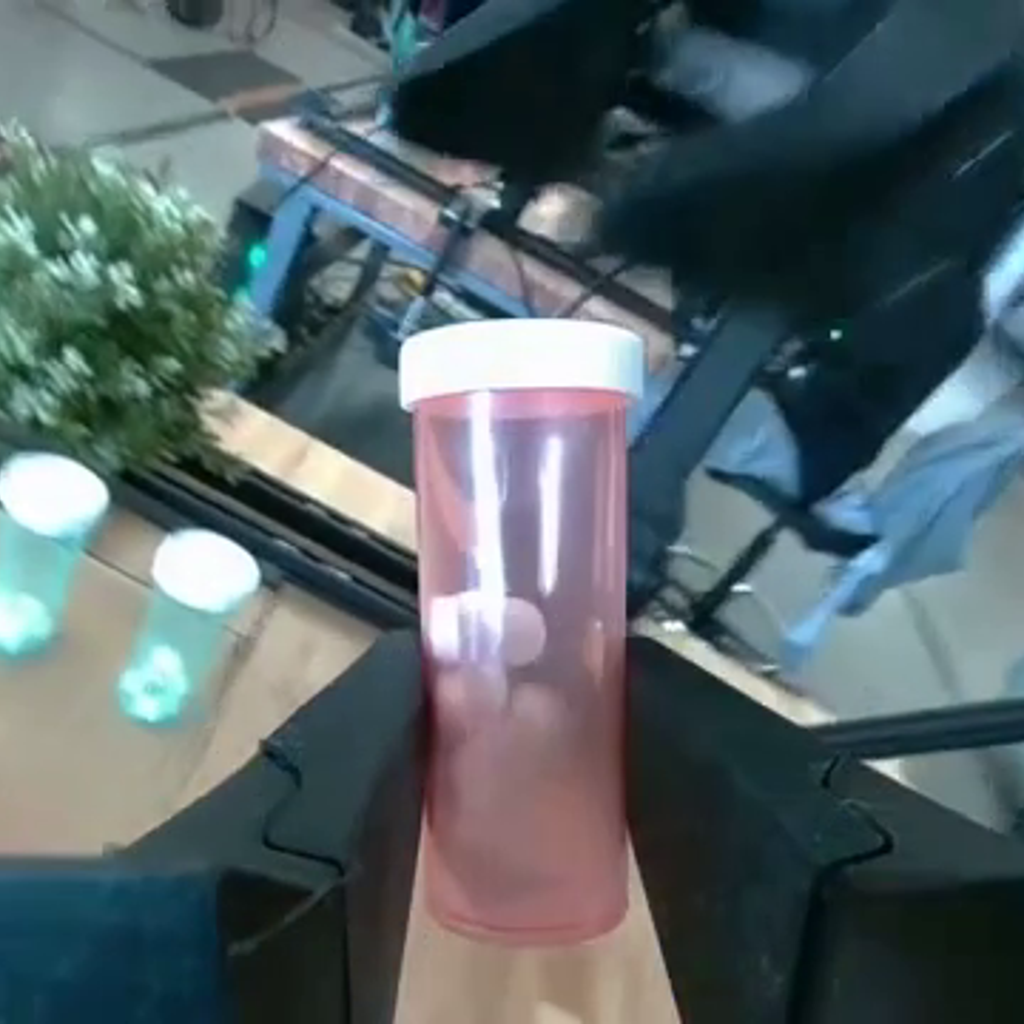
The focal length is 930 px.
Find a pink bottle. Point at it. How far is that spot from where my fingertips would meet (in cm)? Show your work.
Where the fingertips would meet: at (535, 681), depth ~ 11.0 cm
Pink bottle: at (516, 385), depth ~ 9.4 cm
Ahead = object depth - fingertip depth = 9.4 - 11.0 = -1.6 cm
Right of the fingertips ~ -0.3 cm
Down from the fingertips ~ -3.3 cm
Total distance = sqrt(ahead**2 + right**2 + down**2) = sqrt((-1.6)**2 + (-0.3)**2 + (-3.3)**2) = 3.7 cm
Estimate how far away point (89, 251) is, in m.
0.41
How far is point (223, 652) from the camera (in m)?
0.33
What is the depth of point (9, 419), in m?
0.41
